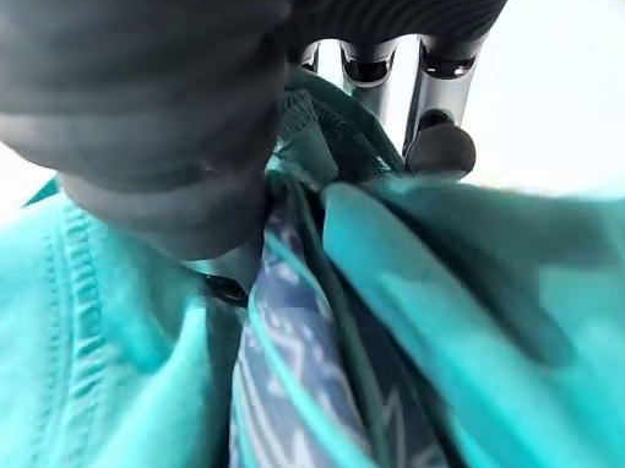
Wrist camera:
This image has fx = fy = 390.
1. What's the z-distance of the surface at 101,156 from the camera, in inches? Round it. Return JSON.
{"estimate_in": 3}
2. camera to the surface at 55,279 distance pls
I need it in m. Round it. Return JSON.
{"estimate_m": 0.10}
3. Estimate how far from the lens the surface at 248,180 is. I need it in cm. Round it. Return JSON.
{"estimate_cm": 9}
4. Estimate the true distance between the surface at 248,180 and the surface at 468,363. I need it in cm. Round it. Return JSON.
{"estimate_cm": 6}
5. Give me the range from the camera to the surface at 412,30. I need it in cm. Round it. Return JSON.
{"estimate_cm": 9}
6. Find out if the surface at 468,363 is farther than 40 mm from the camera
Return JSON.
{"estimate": true}
